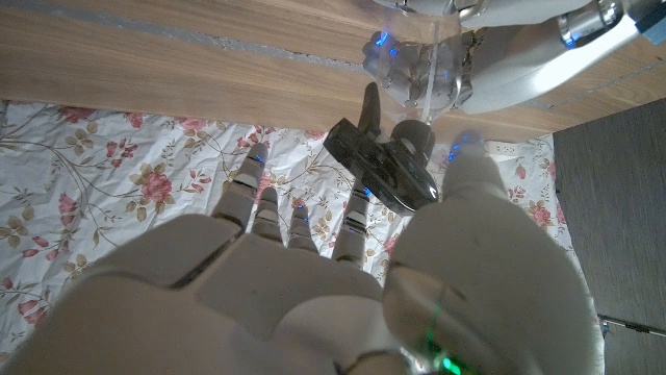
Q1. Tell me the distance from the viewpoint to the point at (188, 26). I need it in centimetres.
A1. 28.5 cm.

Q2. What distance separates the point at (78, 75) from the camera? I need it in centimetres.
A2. 36.1 cm.

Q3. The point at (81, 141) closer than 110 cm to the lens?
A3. Yes.

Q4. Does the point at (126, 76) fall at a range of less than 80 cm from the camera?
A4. Yes.

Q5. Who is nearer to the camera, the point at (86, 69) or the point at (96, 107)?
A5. The point at (86, 69).

